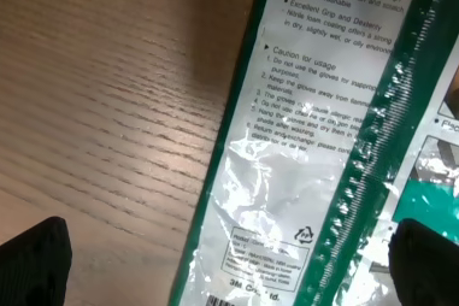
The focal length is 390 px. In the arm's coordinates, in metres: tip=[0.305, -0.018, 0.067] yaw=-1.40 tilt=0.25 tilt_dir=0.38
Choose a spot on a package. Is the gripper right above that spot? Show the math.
Package: at (423, 65)
Spot straight below the gripper: (234, 150)
Gap right in the picture ≈ 0.069 m
Gap up in the picture ≈ 0.038 m
Picture right, in the arm's axes = (cos(yaw), sin(yaw)) = (cos(-1.40), sin(-1.40)) = (0.170, -0.985)
Picture up, in the arm's axes = (-sin(yaw), cos(yaw)) = (0.985, 0.170)
Move = gap right × picture right + gap up × picture up = 0.069 × (0.170, -0.985) + 0.038 × (0.985, 0.170) = (0.049, -0.062) m
New position = tip + move = (0.305, -0.018) + (0.049, -0.062) = (0.354, -0.080) m
Length of the move = √(0.049² + (-0.062)²) = 0.079 m
Lined up (within 0.02 m)? 0.079 ≥ 0.02, so no
